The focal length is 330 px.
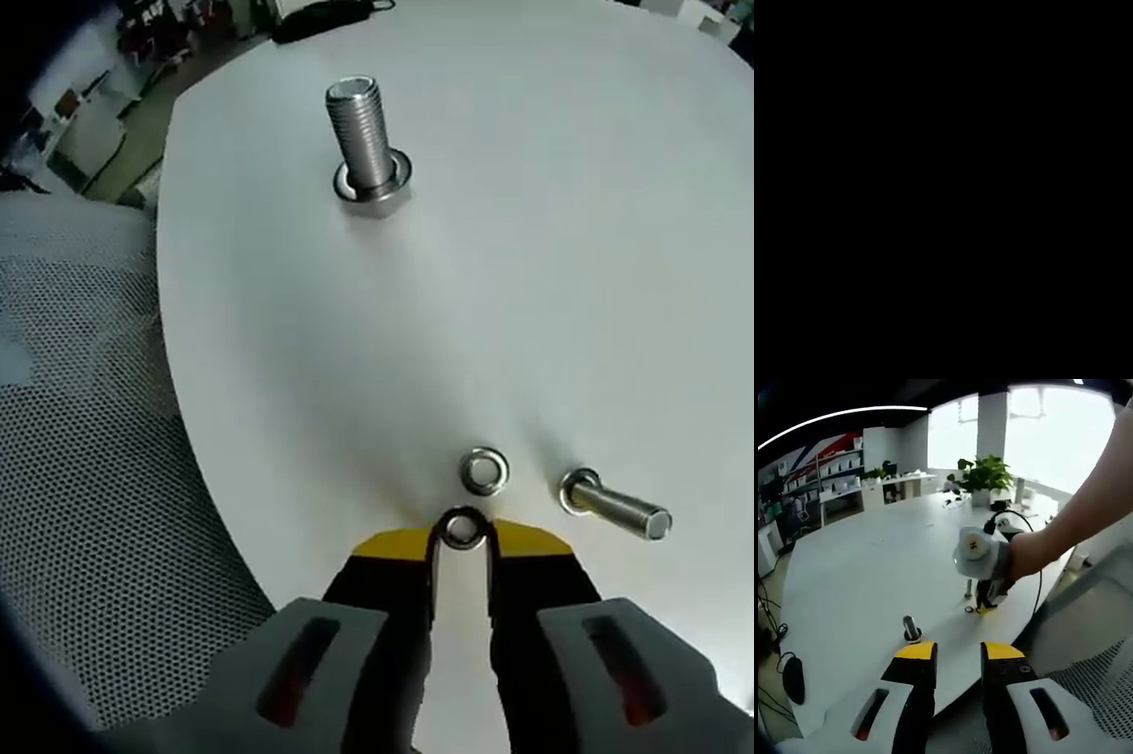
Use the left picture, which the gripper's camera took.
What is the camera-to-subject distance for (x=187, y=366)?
15.6cm

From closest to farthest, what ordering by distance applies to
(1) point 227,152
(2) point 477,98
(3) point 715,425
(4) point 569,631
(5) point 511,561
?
(4) point 569,631 → (5) point 511,561 → (3) point 715,425 → (2) point 477,98 → (1) point 227,152

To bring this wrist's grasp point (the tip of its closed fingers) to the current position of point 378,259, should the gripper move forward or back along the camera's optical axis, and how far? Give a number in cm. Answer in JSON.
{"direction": "forward", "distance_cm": 2.0}

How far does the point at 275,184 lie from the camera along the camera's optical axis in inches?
6.42

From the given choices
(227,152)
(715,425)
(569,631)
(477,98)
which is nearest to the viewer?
(569,631)

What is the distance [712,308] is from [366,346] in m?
0.182

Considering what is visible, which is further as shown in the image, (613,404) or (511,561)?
(613,404)

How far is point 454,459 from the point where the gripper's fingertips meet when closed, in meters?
0.025

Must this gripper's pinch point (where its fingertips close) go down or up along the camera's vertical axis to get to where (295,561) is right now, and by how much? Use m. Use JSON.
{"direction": "down", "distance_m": 0.026}

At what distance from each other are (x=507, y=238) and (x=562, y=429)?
0.088m

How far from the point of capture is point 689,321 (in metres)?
0.108

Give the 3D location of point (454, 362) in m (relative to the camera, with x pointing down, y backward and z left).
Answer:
(-0.006, -0.129, -0.031)

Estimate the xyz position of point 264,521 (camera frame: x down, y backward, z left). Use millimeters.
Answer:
(64, -135, 54)

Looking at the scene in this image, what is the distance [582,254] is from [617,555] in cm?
14.1

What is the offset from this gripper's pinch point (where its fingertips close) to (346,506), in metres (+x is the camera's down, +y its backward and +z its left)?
(-0.003, -0.007, 0.053)

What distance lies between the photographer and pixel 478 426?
0.123m

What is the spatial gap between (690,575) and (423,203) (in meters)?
0.236

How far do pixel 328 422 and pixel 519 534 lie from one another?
8.4 cm

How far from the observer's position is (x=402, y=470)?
12.7 centimetres

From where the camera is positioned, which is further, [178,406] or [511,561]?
[178,406]

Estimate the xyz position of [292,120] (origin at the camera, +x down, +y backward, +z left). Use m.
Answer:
(-0.173, -0.173, 0.069)

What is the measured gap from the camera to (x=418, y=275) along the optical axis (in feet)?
0.449

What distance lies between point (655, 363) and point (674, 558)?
0.327 feet

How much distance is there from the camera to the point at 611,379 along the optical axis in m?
0.114

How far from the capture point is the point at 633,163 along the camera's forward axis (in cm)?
12.4

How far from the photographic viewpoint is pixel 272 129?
176 millimetres

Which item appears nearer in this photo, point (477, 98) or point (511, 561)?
point (511, 561)
